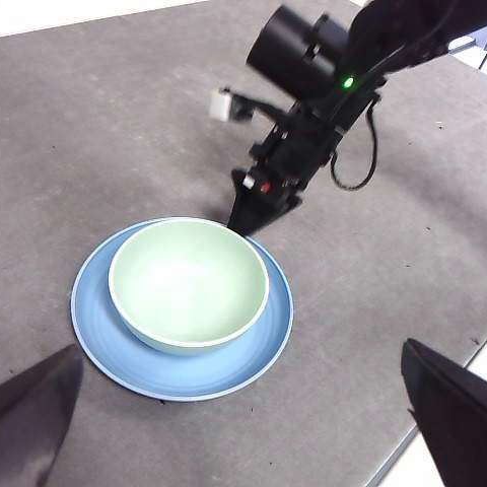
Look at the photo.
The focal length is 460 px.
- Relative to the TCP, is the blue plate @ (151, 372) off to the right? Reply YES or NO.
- NO
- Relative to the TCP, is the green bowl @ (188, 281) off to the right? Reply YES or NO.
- NO
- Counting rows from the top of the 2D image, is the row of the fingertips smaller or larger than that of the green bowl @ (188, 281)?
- larger
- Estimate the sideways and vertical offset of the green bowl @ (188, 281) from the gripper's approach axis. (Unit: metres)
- left 0.057m, then down 0.127m
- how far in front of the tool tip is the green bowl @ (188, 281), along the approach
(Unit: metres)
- about 0.316m
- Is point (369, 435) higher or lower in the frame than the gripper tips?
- lower
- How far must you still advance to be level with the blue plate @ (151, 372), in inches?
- about 8.8in
